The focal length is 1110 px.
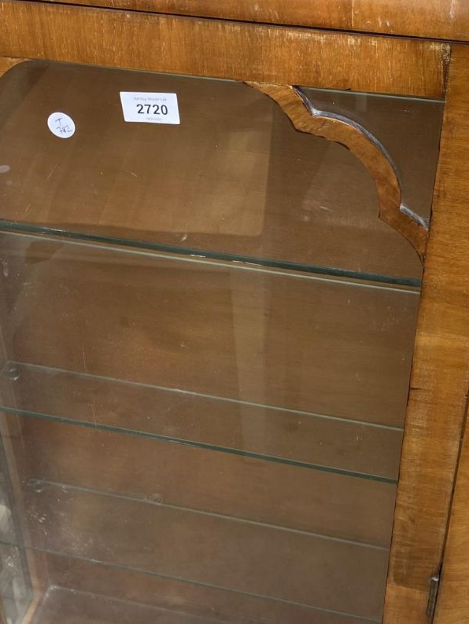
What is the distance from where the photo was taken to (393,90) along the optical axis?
0.65 meters

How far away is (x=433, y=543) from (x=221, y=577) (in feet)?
1.15

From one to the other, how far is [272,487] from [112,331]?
230mm

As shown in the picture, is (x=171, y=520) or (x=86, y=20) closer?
(x=86, y=20)

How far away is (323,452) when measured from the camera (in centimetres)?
98

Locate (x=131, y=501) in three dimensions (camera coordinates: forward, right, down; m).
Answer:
(1.14, -0.11, 0.20)

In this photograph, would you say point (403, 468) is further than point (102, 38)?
Yes

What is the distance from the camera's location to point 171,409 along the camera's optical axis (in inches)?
40.4

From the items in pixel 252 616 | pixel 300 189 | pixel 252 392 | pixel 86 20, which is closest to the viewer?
pixel 86 20

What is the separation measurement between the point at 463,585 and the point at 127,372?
350mm

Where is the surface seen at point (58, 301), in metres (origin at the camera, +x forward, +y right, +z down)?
(0.99, -0.16, -0.01)

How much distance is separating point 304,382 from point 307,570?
265 millimetres

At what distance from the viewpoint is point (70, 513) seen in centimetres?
117

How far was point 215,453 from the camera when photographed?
1.05m

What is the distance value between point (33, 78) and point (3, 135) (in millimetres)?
95

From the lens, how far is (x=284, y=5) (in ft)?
2.07

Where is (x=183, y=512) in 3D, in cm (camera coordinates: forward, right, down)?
(114, -5, 21)

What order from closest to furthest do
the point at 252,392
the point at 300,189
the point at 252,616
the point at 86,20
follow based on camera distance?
the point at 86,20, the point at 300,189, the point at 252,392, the point at 252,616

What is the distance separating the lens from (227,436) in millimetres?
1024

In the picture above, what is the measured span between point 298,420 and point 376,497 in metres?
0.10

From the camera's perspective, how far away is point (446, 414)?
2.61ft

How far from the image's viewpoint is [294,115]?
0.68 meters

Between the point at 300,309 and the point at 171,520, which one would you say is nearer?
the point at 300,309
